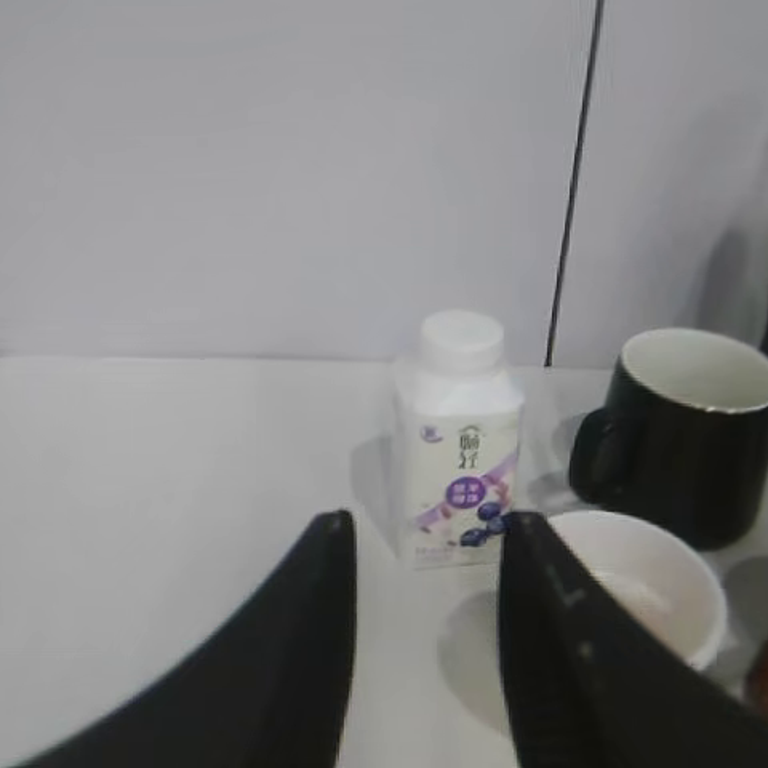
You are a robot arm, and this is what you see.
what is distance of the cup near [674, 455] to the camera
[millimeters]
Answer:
Depth: 383mm.
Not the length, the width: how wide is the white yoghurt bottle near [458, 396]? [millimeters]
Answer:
Best guess: 57mm.
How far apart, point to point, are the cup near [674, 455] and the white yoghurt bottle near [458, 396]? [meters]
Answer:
I'd say 0.116m.
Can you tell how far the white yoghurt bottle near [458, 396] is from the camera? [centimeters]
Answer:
Approximately 34.9cm.
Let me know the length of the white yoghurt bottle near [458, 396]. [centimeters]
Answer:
Approximately 12.4cm.
